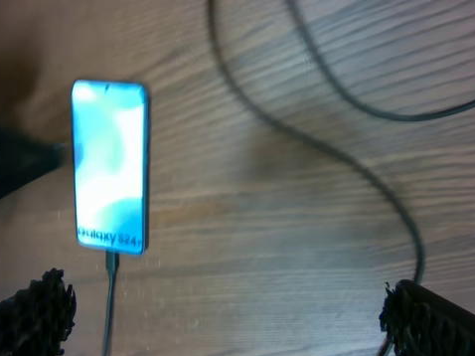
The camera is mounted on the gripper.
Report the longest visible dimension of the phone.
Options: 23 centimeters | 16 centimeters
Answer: 16 centimeters
